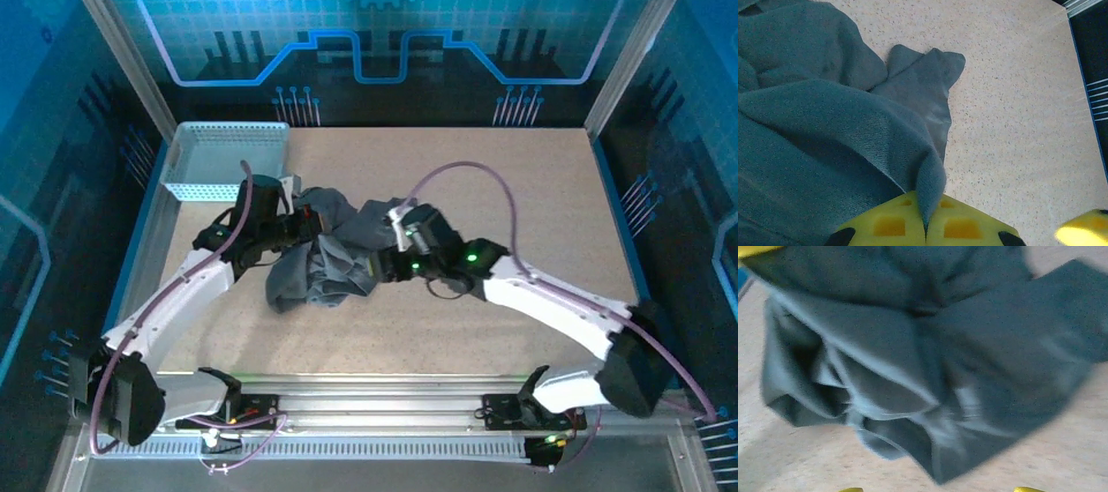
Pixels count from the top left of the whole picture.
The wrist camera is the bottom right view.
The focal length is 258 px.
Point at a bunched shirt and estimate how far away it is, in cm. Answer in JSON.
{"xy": [920, 357], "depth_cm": 20.4}
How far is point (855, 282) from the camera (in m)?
0.175
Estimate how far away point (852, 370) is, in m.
0.187
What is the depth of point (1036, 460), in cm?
23.8
